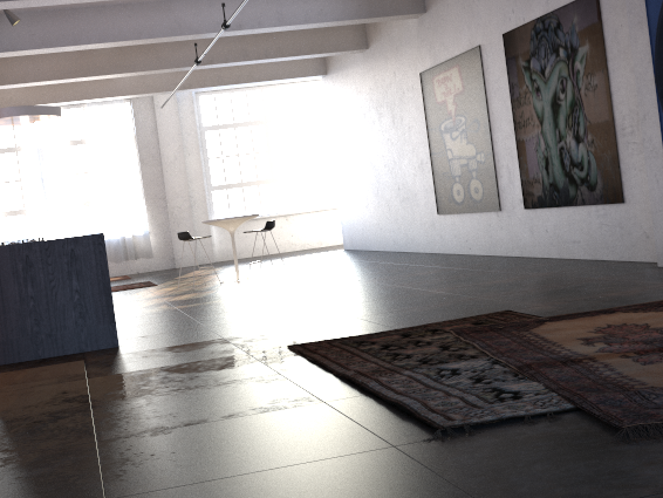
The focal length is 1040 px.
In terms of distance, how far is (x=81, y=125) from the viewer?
72.1 ft

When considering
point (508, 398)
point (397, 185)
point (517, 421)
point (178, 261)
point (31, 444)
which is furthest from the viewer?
point (178, 261)

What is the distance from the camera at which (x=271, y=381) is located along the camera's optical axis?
19.3ft

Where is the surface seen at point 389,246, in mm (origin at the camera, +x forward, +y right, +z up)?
(17972, 997, 42)

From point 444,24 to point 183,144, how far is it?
9509mm

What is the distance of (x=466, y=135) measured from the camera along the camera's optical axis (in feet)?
45.8

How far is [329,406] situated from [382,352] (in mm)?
1404

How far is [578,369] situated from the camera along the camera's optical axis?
195 inches

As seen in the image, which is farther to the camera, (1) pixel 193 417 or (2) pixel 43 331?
(2) pixel 43 331

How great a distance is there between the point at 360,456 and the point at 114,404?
7.45 ft

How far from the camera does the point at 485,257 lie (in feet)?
44.6

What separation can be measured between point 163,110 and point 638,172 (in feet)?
45.8

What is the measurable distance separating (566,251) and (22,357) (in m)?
6.16

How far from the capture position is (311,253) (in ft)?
68.7

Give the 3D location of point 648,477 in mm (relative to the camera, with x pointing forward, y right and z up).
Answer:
(3225, 968, -698)

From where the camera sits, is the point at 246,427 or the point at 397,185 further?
the point at 397,185

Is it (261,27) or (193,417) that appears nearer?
(193,417)

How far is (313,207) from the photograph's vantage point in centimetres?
2343

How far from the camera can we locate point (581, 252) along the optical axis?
11.4 meters

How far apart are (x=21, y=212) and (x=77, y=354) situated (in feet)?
46.1

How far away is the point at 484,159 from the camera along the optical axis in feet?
44.4

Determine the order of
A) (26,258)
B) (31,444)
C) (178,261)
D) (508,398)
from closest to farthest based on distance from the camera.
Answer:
(508,398), (31,444), (26,258), (178,261)

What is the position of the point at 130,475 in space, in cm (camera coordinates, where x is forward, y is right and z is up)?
(407, -79, -89)
